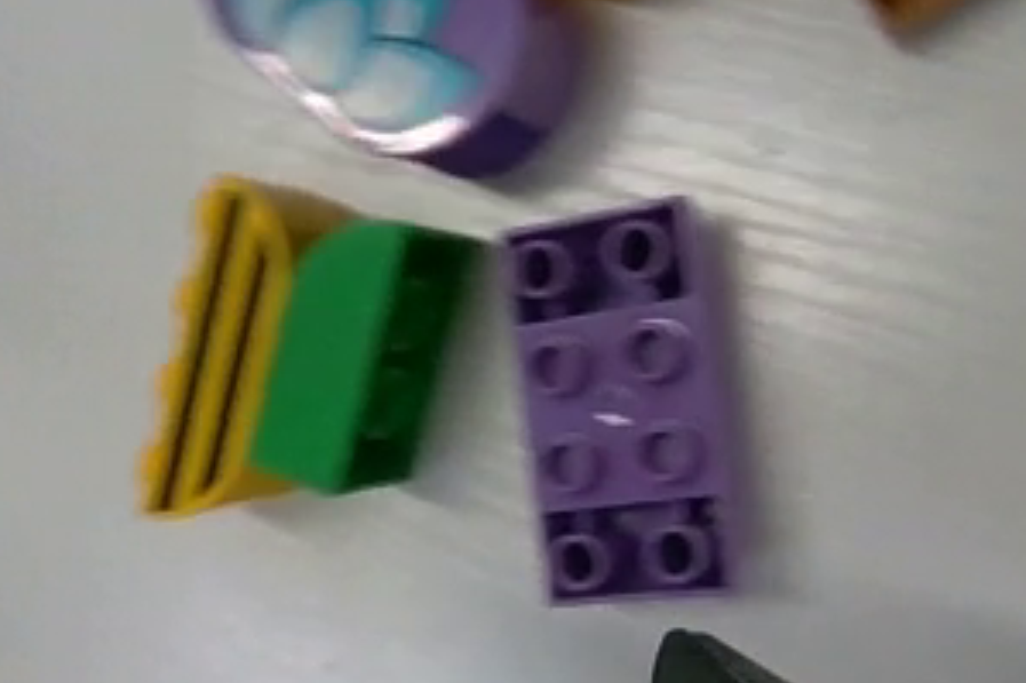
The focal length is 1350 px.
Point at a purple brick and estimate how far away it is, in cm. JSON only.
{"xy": [615, 293], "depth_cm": 21.6}
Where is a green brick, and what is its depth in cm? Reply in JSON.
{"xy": [379, 286], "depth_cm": 21.9}
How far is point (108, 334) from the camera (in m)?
0.283
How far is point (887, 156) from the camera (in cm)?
21.0
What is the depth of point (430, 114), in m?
0.212
